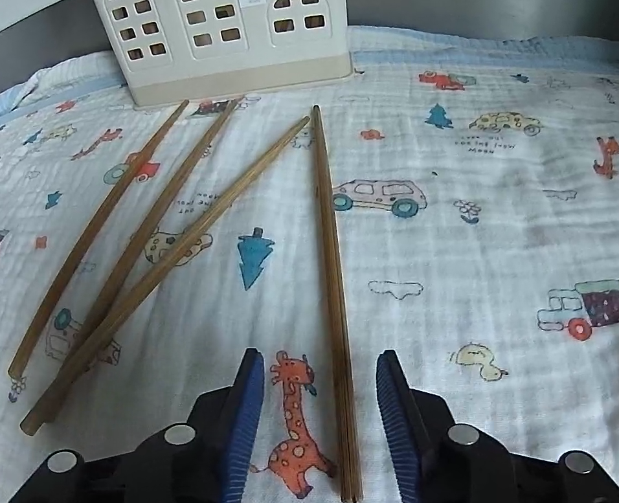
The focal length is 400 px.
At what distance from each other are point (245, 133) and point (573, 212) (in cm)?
20.3

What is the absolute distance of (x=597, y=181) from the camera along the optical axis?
18.8 centimetres

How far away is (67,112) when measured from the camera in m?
0.345

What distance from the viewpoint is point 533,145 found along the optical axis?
21.3cm

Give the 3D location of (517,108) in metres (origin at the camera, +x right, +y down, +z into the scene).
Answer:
(0.146, -0.102, 0.241)

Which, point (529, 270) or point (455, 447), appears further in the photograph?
point (529, 270)

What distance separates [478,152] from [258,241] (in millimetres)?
136

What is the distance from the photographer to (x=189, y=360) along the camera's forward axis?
150mm

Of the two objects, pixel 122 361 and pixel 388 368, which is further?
pixel 122 361

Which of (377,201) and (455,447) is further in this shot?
(377,201)

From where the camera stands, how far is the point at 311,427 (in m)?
0.128

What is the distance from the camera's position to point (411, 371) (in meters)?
0.137

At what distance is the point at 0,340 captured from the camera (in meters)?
0.168

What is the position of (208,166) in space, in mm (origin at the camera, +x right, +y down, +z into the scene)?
(-62, -52, 233)

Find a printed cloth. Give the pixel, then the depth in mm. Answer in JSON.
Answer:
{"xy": [544, 223], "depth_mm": 173}

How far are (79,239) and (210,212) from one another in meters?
0.087

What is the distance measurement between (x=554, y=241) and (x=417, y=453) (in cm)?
14.2

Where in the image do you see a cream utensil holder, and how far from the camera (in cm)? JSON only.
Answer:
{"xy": [221, 14], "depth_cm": 24.3}

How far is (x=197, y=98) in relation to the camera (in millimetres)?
298
